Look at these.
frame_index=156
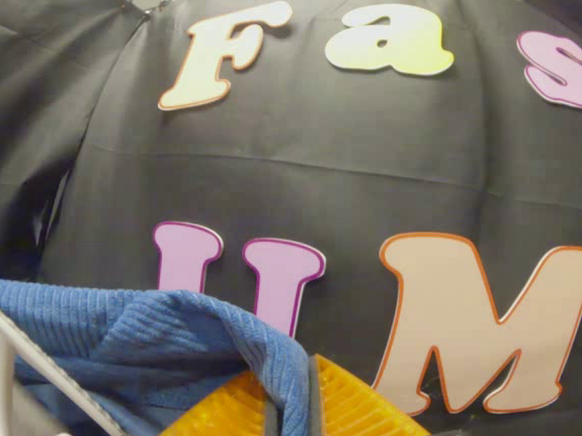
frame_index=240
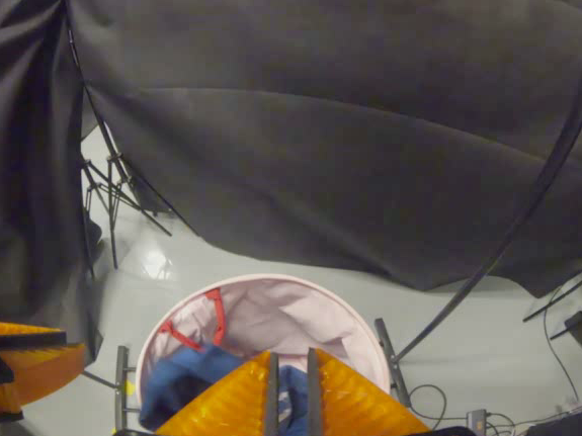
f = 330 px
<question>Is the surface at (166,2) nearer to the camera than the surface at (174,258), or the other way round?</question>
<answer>surface at (166,2)</answer>
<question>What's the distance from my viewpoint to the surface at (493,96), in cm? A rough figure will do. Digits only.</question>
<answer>45</answer>
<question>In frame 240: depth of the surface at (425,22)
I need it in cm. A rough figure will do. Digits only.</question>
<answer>40</answer>
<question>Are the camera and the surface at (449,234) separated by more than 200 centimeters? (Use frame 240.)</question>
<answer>No.</answer>
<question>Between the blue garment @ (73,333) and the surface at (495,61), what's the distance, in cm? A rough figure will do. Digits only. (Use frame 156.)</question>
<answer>70</answer>
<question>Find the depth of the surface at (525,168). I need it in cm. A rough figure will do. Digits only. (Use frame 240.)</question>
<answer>52</answer>
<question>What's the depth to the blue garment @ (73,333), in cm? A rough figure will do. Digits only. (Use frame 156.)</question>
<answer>12</answer>
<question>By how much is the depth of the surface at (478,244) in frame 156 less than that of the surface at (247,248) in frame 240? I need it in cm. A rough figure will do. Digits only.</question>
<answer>66</answer>
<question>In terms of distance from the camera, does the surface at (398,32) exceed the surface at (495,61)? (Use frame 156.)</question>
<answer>Yes.</answer>
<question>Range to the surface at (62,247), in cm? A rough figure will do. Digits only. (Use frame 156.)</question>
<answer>59</answer>
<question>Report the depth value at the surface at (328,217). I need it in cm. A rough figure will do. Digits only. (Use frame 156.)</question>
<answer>45</answer>
